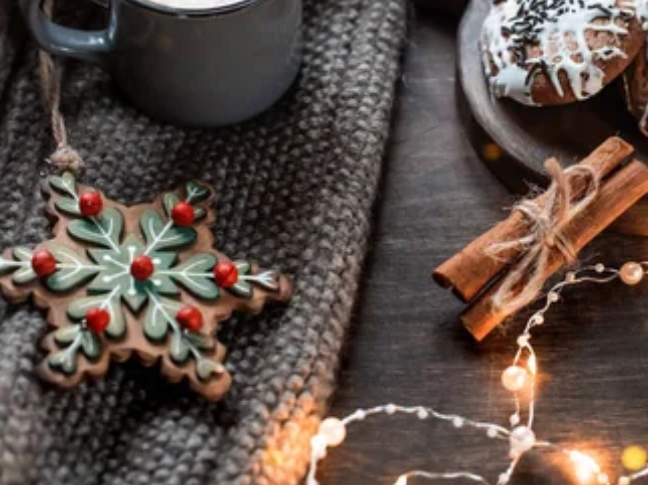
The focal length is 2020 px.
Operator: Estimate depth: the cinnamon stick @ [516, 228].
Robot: Around 732 mm.
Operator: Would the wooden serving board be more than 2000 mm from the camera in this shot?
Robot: No.
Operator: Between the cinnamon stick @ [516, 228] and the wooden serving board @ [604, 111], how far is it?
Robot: Around 69 mm.
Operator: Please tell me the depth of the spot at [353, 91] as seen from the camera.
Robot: Around 773 mm.
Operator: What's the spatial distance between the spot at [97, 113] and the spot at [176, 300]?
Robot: Around 97 mm.
